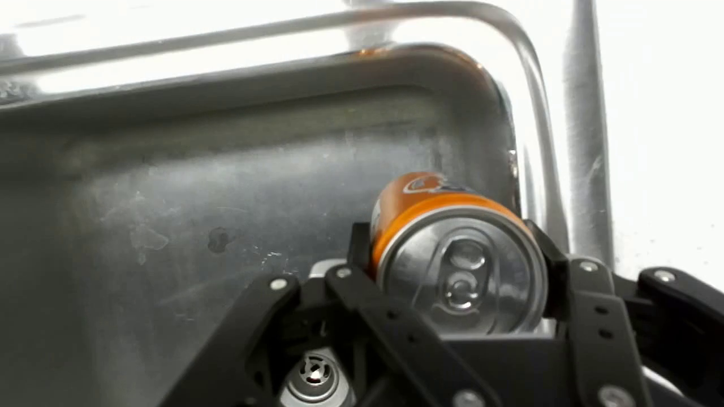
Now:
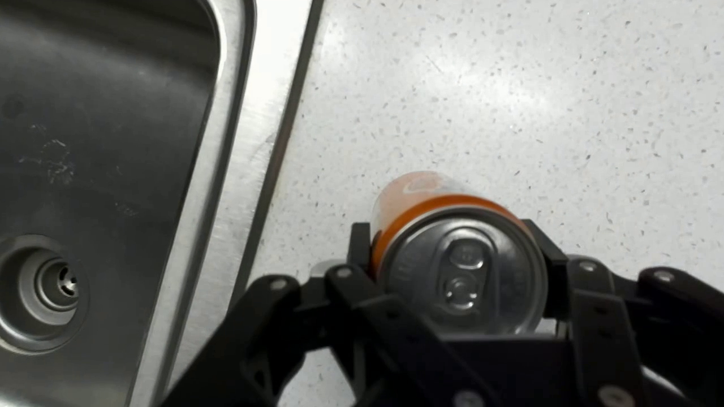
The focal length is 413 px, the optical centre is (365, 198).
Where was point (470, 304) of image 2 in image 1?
moved
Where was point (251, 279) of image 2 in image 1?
hidden
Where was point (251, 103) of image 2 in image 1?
[563, 138]
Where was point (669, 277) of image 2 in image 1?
on the gripper
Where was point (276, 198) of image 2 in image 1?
[615, 214]
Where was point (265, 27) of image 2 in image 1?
[550, 61]
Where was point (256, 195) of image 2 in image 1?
[601, 220]
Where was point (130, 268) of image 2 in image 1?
hidden
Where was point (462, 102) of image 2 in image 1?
out of view
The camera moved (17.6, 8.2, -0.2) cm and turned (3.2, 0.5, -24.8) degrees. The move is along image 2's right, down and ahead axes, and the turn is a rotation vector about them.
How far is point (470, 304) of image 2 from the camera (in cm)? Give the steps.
In image 1: it moved, so can't triangulate
Depth: about 14.0 cm
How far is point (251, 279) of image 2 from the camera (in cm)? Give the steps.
In image 1: hidden, so can't triangulate
Depth: about 24.6 cm
